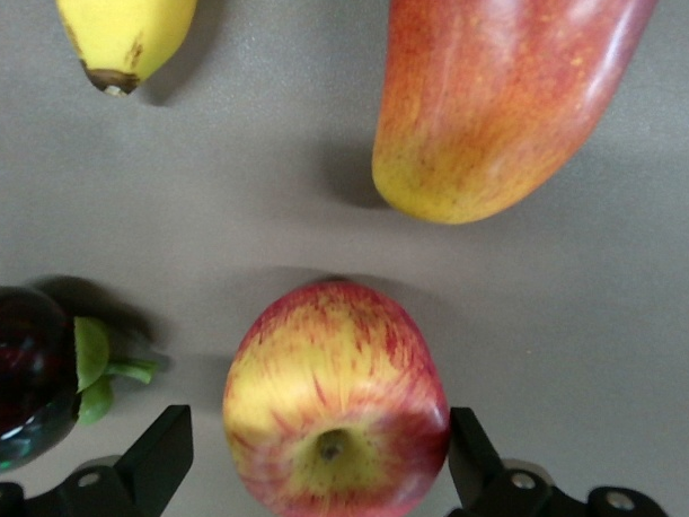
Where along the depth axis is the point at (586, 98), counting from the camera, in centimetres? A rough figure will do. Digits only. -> 11
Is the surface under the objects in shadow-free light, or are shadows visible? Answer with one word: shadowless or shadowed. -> Shadowed
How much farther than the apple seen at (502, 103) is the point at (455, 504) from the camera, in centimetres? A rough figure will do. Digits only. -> 10
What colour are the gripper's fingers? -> The gripper's fingers are black.
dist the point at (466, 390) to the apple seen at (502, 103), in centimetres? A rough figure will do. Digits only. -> 13
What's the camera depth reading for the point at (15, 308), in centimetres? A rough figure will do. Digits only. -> 14
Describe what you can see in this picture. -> Several pieces of what look like fruit and vegetables, real or artificial, are spread out on a plain grey surface. An apple sits between two black gripper fingers at the bottom, with a banana tip and a mango-like fruit at the top. A dark, glossy item with a green stem is partly visible on the left.
